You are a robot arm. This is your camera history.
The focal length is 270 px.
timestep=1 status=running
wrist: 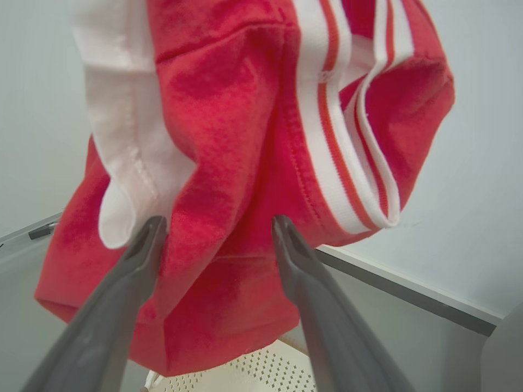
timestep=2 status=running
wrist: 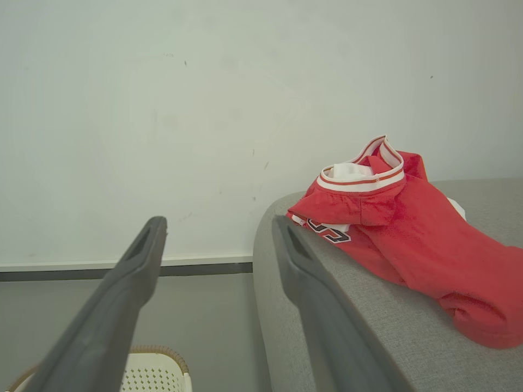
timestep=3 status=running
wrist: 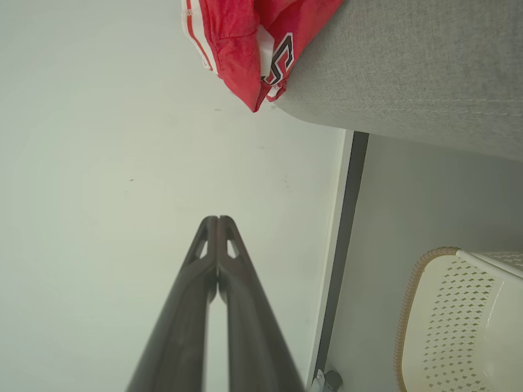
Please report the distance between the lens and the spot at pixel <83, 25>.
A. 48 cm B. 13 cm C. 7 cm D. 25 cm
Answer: A. 48 cm
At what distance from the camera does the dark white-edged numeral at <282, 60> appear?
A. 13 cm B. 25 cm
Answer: B. 25 cm
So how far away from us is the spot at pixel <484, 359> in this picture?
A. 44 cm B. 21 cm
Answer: A. 44 cm
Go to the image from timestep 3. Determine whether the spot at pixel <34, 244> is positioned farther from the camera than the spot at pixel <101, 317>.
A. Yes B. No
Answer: B. No
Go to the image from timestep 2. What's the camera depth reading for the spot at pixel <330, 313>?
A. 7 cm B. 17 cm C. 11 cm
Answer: A. 7 cm
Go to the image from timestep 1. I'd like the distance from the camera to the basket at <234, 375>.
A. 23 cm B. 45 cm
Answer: B. 45 cm
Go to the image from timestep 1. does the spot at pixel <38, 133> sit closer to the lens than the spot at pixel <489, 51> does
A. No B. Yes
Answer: A. No
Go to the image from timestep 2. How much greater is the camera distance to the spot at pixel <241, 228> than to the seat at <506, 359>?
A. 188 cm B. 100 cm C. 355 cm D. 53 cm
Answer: D. 53 cm
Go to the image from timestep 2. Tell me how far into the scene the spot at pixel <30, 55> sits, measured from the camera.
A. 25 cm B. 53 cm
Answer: B. 53 cm
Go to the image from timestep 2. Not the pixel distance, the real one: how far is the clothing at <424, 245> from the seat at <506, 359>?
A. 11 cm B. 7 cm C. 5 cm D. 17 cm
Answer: A. 11 cm
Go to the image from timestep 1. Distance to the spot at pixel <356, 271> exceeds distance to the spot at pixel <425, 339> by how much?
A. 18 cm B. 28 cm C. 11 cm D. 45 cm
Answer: C. 11 cm
